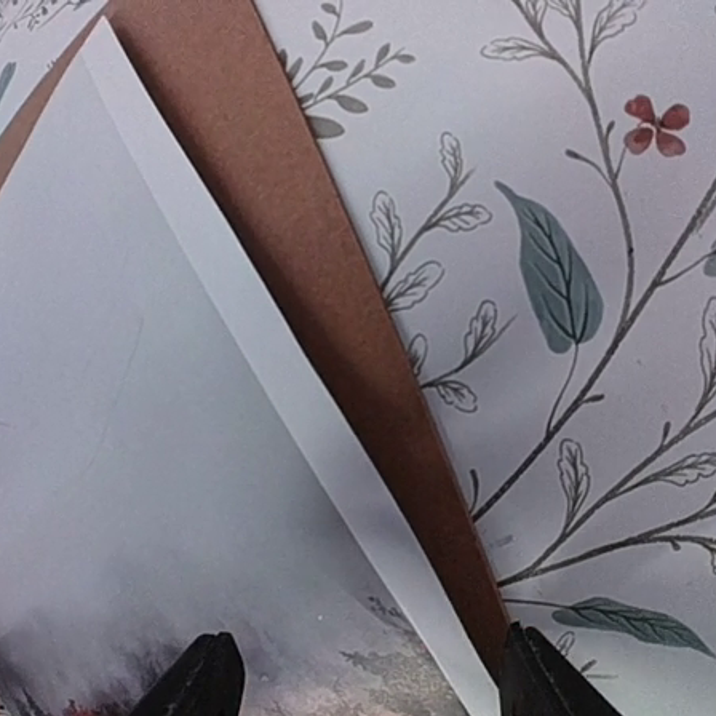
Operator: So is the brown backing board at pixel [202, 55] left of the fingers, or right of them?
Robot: left
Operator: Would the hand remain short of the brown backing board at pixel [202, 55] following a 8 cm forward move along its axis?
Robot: Yep
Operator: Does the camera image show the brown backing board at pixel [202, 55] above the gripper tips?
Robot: Yep
